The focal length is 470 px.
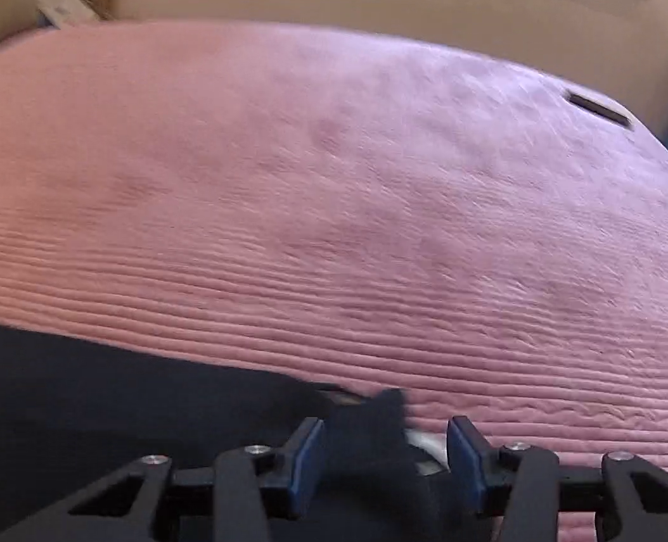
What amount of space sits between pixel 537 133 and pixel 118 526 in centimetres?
77.5

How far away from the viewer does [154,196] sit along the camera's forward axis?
0.442 metres

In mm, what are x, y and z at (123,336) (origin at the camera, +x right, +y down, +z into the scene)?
(-149, 43, 305)

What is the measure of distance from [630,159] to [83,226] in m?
0.824

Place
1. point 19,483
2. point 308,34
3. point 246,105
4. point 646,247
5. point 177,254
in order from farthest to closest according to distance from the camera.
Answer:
1. point 308,34
2. point 246,105
3. point 646,247
4. point 177,254
5. point 19,483

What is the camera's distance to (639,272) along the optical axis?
423 millimetres

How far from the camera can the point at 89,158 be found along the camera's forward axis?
1.638ft

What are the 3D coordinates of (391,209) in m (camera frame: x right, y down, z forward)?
(0.055, -0.060, 0.454)

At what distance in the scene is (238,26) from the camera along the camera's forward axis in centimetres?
107.2

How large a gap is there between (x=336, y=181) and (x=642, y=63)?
1.816 meters

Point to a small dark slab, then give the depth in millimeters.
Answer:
(600, 107), 933 millimeters

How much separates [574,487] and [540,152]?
64.4 centimetres

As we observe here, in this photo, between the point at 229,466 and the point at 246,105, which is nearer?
the point at 229,466

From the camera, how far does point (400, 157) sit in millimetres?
546

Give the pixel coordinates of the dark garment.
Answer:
(33, 410)

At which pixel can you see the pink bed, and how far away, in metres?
(381, 201), 0.466 metres

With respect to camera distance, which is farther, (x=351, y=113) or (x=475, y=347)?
(x=351, y=113)

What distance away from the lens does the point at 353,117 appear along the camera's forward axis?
634 mm

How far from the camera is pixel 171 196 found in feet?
1.454

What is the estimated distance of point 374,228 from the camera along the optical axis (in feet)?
1.404
